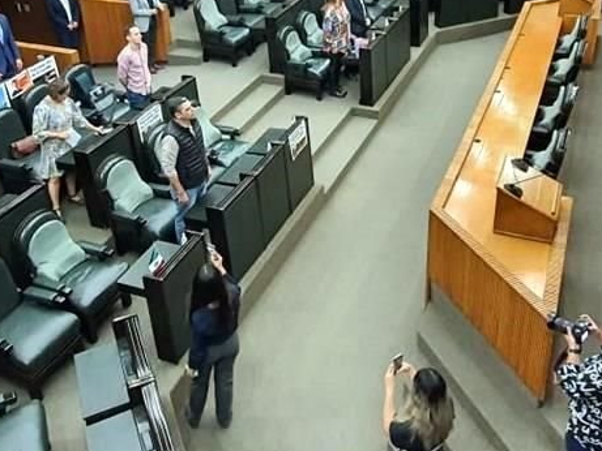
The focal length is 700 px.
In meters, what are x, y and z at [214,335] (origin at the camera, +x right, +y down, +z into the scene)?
(-0.47, 0.60, 3.94)

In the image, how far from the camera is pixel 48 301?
15.0 ft

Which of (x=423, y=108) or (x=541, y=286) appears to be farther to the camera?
(x=423, y=108)

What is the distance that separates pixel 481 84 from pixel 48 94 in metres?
5.52

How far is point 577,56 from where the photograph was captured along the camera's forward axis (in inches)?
295

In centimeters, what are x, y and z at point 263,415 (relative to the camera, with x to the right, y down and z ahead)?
(-23, 119, 453)

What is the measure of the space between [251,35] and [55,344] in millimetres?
5264

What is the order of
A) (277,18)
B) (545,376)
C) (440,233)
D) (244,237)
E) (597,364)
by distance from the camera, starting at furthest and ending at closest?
(277,18) → (244,237) → (440,233) → (545,376) → (597,364)

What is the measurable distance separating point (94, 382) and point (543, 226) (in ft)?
8.81

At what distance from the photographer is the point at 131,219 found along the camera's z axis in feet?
17.1

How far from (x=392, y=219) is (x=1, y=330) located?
10.9 ft

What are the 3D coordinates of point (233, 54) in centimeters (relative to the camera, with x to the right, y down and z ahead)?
(-81, -206, 836)

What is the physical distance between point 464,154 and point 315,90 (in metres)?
3.21

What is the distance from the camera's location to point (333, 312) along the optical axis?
531 cm

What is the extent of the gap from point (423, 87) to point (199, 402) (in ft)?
18.9

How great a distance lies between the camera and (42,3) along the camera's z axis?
915cm

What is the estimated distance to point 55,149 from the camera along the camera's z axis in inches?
219

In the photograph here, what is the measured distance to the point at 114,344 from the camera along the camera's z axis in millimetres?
3983

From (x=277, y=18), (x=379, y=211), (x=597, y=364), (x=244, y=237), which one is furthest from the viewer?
(x=277, y=18)

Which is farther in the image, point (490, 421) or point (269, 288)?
point (269, 288)

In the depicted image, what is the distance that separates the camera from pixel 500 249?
419cm

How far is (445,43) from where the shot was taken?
33.4ft

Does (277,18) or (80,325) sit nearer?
(80,325)
